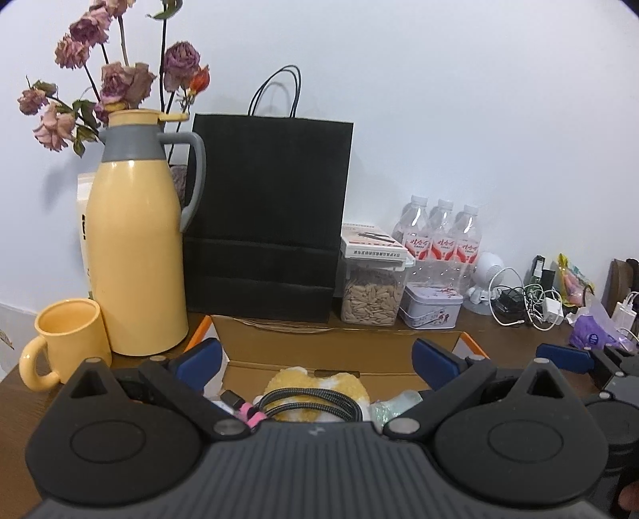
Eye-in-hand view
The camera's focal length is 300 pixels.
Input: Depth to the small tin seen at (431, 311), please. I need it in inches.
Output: 19.6 inches
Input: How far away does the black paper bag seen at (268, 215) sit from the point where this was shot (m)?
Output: 0.451 metres
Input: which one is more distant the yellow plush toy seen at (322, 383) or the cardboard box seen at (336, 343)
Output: the cardboard box
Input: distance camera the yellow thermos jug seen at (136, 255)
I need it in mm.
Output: 304 millimetres
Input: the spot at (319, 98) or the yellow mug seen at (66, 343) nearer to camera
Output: the yellow mug seen at (66, 343)
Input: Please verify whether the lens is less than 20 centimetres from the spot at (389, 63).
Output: no
